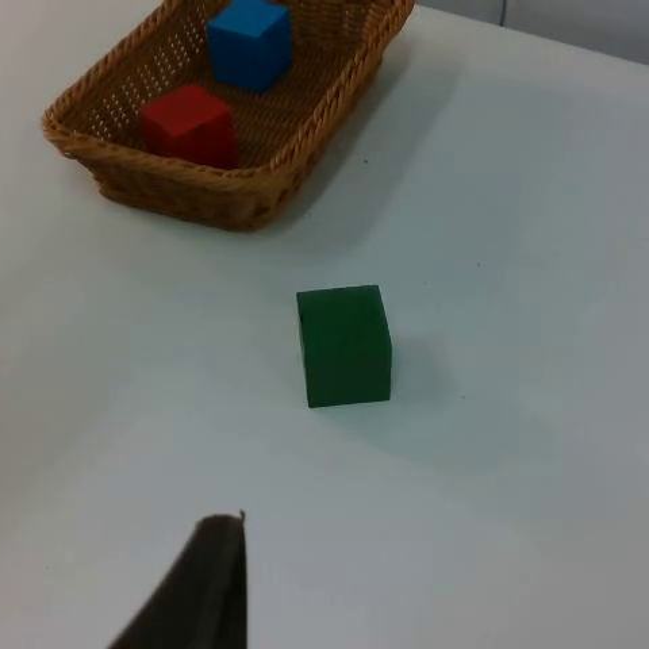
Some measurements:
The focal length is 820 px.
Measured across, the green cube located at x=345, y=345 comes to 49 mm.
